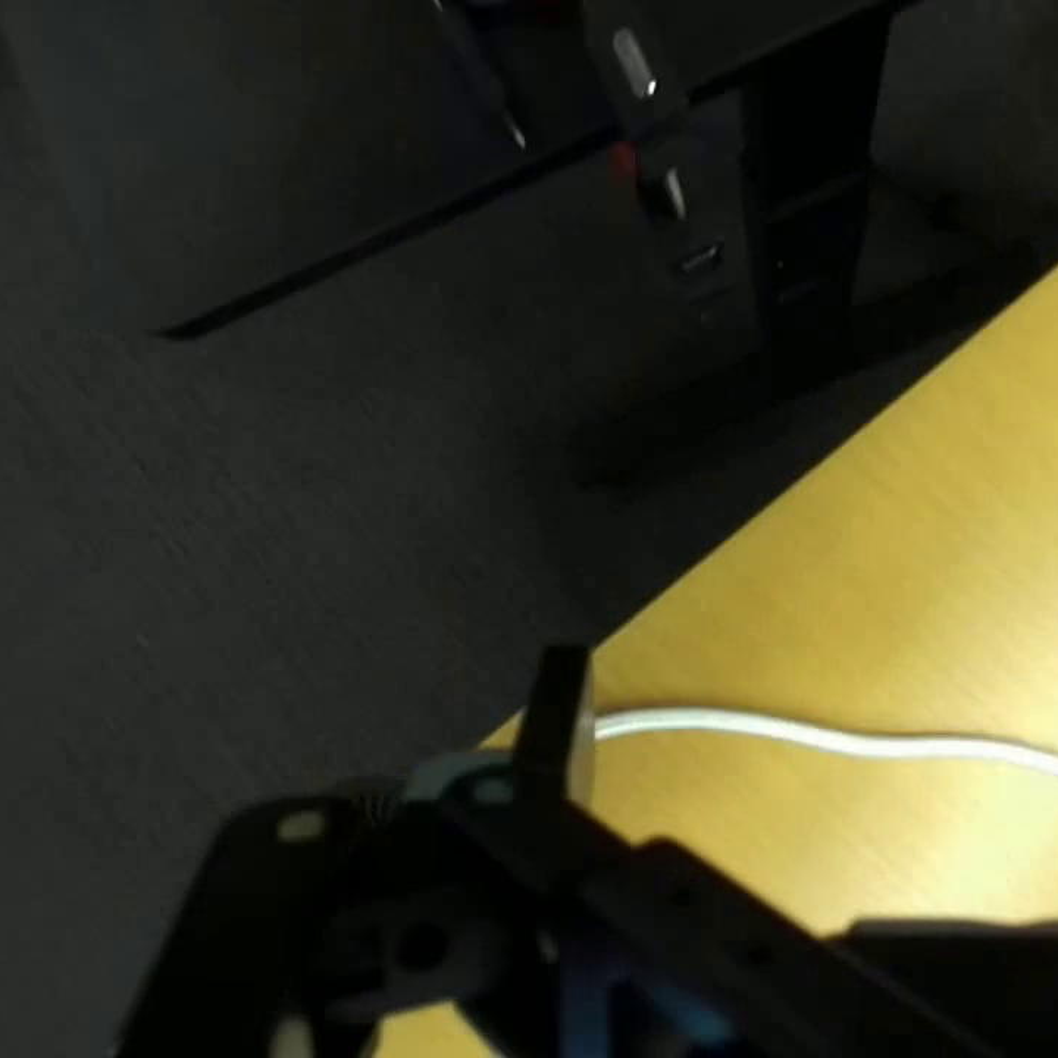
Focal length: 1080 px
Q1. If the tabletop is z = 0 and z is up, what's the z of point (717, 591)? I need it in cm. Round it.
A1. 0 centimeters.

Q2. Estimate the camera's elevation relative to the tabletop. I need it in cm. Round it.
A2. 33 centimeters.

